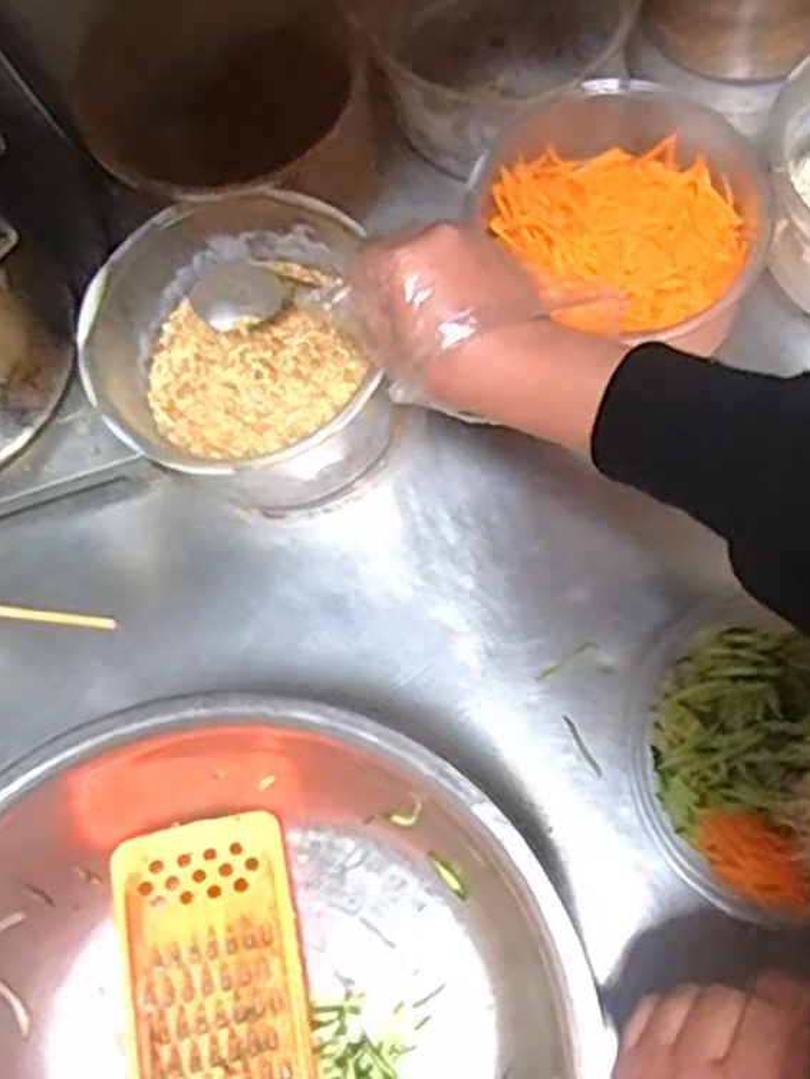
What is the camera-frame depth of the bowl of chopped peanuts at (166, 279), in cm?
59.1
